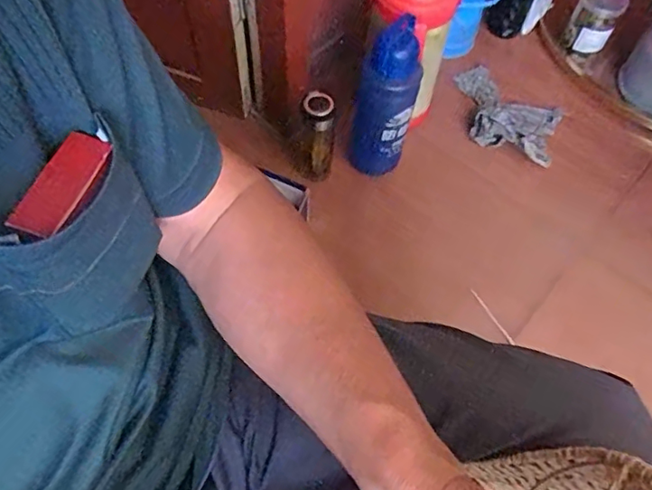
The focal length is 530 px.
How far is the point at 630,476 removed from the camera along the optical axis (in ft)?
1.013

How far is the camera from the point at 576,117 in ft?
3.834

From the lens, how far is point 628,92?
45.51 inches

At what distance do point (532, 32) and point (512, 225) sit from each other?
0.519m

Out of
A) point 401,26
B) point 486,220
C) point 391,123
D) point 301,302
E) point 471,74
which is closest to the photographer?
point 301,302

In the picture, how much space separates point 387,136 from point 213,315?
0.670 meters

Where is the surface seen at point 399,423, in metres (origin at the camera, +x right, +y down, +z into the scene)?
(0.037, 0.091, 0.270)

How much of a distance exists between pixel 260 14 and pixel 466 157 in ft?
1.676

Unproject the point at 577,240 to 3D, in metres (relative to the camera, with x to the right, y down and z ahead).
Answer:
(0.484, -0.008, 1.023)

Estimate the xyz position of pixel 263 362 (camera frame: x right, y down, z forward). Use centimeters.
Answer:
(-3.9, 7.2, 32.8)

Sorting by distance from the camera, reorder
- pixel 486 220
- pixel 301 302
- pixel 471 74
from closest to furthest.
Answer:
pixel 301 302 < pixel 486 220 < pixel 471 74

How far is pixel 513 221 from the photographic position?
1047mm

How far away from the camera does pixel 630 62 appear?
1144mm

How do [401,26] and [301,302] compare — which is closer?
[301,302]

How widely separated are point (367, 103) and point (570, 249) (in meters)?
0.472

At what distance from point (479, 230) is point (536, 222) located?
0.379ft

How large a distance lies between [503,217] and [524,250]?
87 mm

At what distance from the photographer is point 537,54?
1224mm

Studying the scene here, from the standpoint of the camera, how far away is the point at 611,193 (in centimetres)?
110.2

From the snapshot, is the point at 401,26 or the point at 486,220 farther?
the point at 486,220

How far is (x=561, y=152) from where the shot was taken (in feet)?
3.736

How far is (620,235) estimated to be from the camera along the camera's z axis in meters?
1.034
